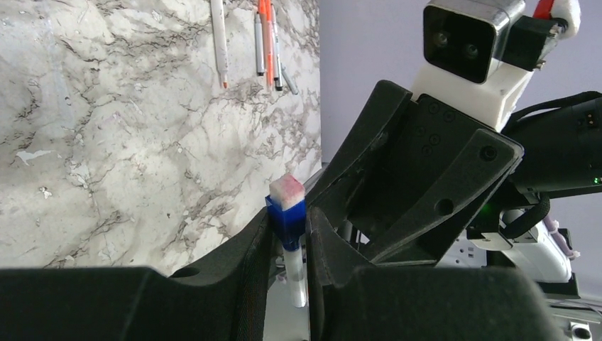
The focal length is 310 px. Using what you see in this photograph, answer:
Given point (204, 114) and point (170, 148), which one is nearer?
point (170, 148)

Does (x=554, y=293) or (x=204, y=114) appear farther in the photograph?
(x=554, y=293)

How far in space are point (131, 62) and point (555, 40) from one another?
284 mm

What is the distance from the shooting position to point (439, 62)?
18.1 cm

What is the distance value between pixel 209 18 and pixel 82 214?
0.242 m

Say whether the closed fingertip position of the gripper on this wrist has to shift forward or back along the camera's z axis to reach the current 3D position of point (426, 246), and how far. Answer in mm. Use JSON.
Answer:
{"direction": "forward", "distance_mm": 32}

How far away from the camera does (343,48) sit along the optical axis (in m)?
0.726

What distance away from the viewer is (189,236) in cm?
33.7

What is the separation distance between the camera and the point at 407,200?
18.6 centimetres

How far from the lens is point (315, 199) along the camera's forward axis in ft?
0.562

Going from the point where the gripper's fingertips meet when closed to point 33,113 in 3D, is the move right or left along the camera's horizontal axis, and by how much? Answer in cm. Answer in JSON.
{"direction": "left", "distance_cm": 16.1}

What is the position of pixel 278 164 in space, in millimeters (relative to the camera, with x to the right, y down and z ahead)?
(-45, -18, 546)

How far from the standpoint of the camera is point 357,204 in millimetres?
206

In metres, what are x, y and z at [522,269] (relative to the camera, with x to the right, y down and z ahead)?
(0.290, 0.126, 0.404)

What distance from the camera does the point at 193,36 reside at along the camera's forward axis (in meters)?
0.318

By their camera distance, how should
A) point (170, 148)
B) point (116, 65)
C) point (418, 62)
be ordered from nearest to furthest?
point (116, 65)
point (170, 148)
point (418, 62)

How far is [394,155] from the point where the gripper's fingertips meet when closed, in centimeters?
8.2

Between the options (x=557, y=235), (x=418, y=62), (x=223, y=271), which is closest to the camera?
(x=223, y=271)

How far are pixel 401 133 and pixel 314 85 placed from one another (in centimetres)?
53.6

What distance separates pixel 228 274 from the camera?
0.068 metres

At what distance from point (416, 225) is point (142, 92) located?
24.5cm

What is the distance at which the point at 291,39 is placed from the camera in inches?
21.85

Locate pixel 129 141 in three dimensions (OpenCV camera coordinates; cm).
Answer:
(-14.7, -2.8, 25.7)

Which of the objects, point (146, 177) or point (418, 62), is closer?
point (146, 177)

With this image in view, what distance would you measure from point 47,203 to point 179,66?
0.168 metres

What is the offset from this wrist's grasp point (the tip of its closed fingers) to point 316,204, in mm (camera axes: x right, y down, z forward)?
(15, -1, 24)

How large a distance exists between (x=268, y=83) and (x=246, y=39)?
0.271 feet
